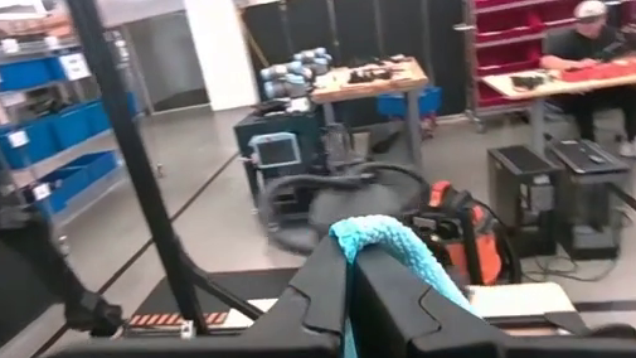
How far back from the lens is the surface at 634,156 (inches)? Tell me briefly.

The surface at 634,156 is at a depth of 126.6 in.

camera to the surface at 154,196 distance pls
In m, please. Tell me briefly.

From the viewpoint of this photo, the surface at 154,196 is 0.711 m away.

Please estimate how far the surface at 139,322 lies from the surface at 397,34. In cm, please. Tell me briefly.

As the crow flies, the surface at 139,322 to the surface at 397,34 is 336.8 cm.

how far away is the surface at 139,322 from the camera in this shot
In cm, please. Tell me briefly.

The camera sees the surface at 139,322 at a depth of 243.2 cm.

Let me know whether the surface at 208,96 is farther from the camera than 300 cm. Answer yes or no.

yes

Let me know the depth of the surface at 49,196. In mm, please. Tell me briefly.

The surface at 49,196 appears at a camera distance of 3563 mm.

